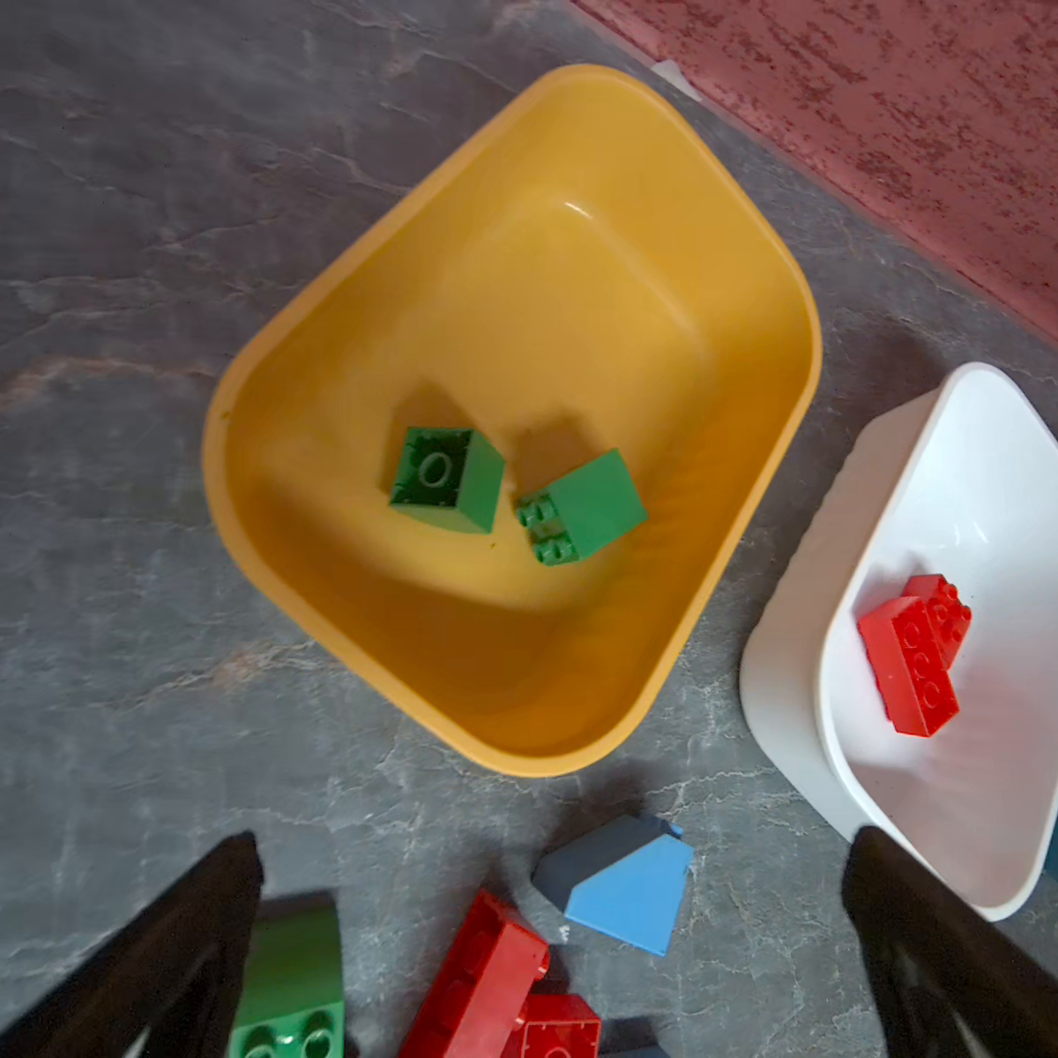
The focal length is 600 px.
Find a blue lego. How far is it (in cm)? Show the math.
Position in the image: (614, 879)
Edges: (559, 848), (683, 897)
Apparent size = sqrt((683 - 559)^2 + (897 - 848)^2) = 133 px
Real size ≈ 5.2 cm
Distance = focal length * real size / apparent size = 600 * 5.2 / 133 = 23.5 cm
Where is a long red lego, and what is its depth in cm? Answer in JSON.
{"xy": [497, 957], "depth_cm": 20.4}
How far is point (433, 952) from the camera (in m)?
0.225
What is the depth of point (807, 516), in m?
0.342
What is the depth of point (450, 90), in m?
0.287
